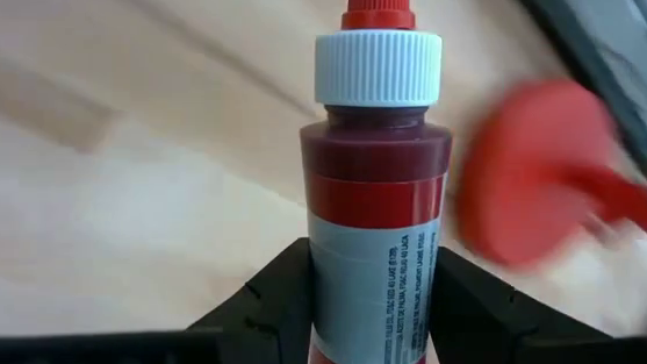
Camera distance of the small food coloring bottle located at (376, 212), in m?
0.075
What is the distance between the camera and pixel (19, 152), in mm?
160
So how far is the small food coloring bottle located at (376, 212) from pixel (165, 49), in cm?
14.3
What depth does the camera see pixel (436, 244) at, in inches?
3.3
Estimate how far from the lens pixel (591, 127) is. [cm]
27.6
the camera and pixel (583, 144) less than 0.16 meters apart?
No.
